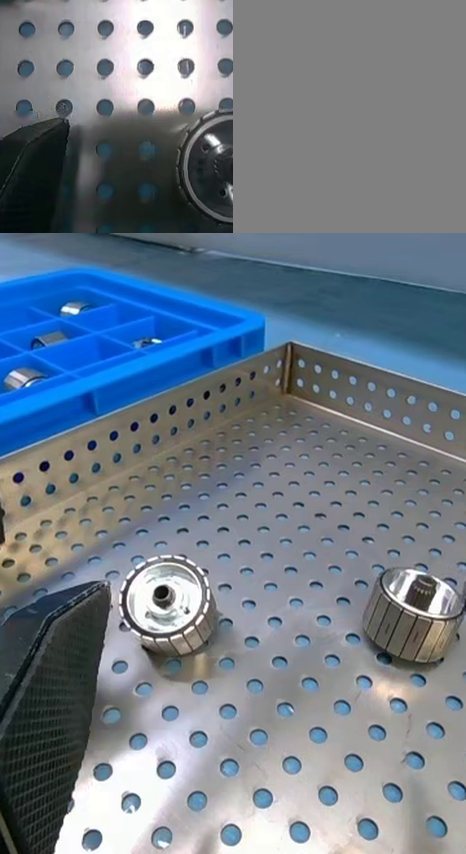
**Question:** Tell me how far into the scene the point at (52, 8) sits, measured from the camera. Answer in cm.
**Answer:** 14.6

**Question:** Tell me how far into the scene the point at (127, 62) sits, measured from the camera. Answer in cm.
**Answer:** 14.1

**Question:** Tell me how far into the scene the point at (31, 102) sits, measured from the camera. Answer in cm.
**Answer:** 14.3

**Question:** Tell me how far into the scene the point at (96, 78) sits, measured from the camera. Answer in cm.
**Answer:** 14.1

**Question:** Tell me how far into the scene the point at (86, 91) sits, measured from the camera. Answer in cm.
**Answer:** 14.1

**Question:** Tell me how far into the scene the point at (11, 0) sits, measured from the camera. Answer in cm.
**Answer:** 14.8

